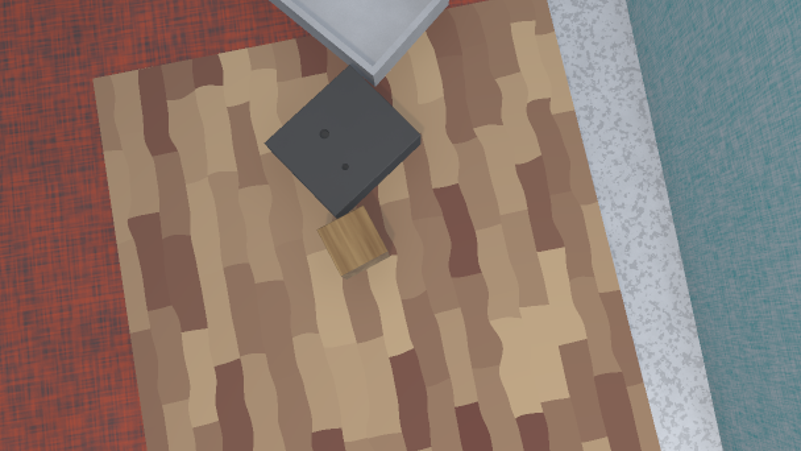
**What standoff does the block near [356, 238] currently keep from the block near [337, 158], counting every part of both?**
0.5 cm

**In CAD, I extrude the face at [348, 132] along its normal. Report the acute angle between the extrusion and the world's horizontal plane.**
90 degrees

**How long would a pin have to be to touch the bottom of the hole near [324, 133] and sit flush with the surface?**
0.5 cm

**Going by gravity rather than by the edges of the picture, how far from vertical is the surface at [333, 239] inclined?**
90 degrees

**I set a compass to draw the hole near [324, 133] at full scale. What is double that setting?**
0.7 cm

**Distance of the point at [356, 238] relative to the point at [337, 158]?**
5.9 cm

